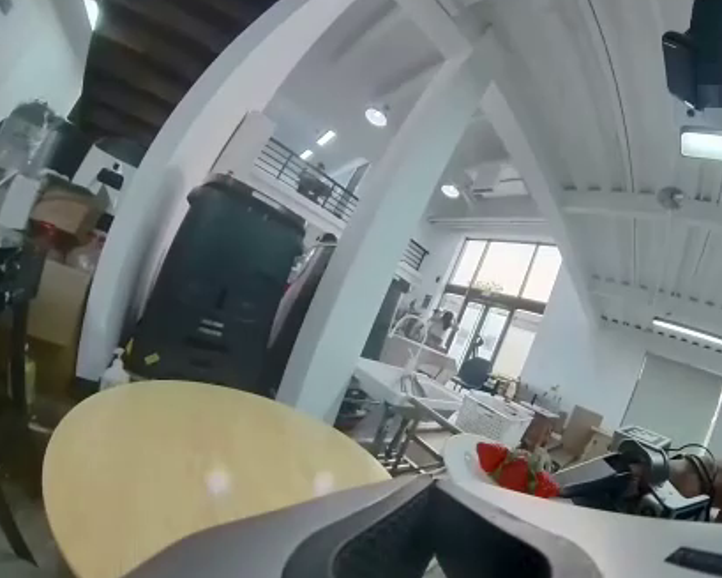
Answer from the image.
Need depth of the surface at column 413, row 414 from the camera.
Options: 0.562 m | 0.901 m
0.901 m
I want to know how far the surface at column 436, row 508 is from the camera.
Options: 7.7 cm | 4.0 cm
7.7 cm
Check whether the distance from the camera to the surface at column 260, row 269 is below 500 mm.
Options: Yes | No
No
